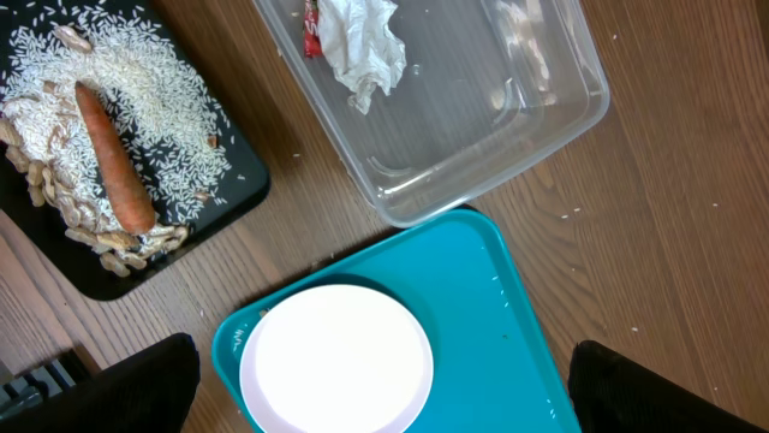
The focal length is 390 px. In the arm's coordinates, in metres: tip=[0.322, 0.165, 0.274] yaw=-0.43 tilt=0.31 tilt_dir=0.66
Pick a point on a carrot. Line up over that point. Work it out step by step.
Carrot: at (114, 156)
Going straight down, the gripper lands at: (341, 201)
Error right in the image ≈ -0.182 m
Error up in the image ≈ 0.041 m
Image right, in the arm's axes = (cos(yaw), sin(yaw)) = (cos(-0.43), sin(-0.43)) = (0.909, -0.417)
Image up, in the arm's axes = (-sin(yaw), cos(yaw)) = (0.417, 0.909)
Move = error right · image right + error up · image up = -0.182 · (0.909, -0.417) + 0.041 · (0.417, 0.909) = (-0.148, 0.113) m
Goal = tip + move = (0.322, 0.165) + (-0.148, 0.113) = (0.174, 0.278) m
Length of the move = √((-0.148)² + 0.113²) = 0.186 m
Lined up to begin with (within 0.02 m)? 0.186 ≥ 0.02, so no
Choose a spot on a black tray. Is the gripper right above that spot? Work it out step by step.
Black tray: at (228, 181)
Going straight down, the gripper lands at: (341, 201)
Error right in the image ≈ -0.099 m
Error up in the image ≈ 0.019 m
Image right, in the arm's axes = (cos(yaw), sin(yaw)) = (cos(-0.43), sin(-0.43)) = (0.909, -0.417)
Image up, in the arm's axes = (-sin(yaw), cos(yaw)) = (0.417, 0.909)
Move = error right · image right + error up · image up = -0.099 · (0.909, -0.417) + 0.019 · (0.417, 0.909) = (-0.082, 0.059) m
Goal = tip + move = (0.322, 0.165) + (-0.082, 0.059) = (0.240, 0.224) m
Length of the move = √((-0.082)² + 0.059²) = 0.101 m
Lined up (within 0.02 m)? 0.101 ≥ 0.02, so no
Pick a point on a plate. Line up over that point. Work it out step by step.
Plate: at (337, 360)
Going straight down, the gripper lands at: (341, 201)
Error right in the image ≈ -0.007 m
Error up in the image ≈ -0.156 m
Image right, in the arm's axes = (cos(yaw), sin(yaw)) = (cos(-0.43), sin(-0.43)) = (0.909, -0.417)
Image up, in the arm's axes = (-sin(yaw), cos(yaw)) = (0.417, 0.909)
Move = error right · image right + error up · image up = -0.007 · (0.909, -0.417) + (-0.156) · (0.417, 0.909) = (-0.071, -0.139) m
Goal = tip + move = (0.322, 0.165) + (-0.071, -0.139) = (0.251, 0.026) m
Length of the move = √((-0.071)² + (-0.139)²) = 0.156 m
Lined up to begin with (within 0.02 m)? 0.156 ≥ 0.02, so no
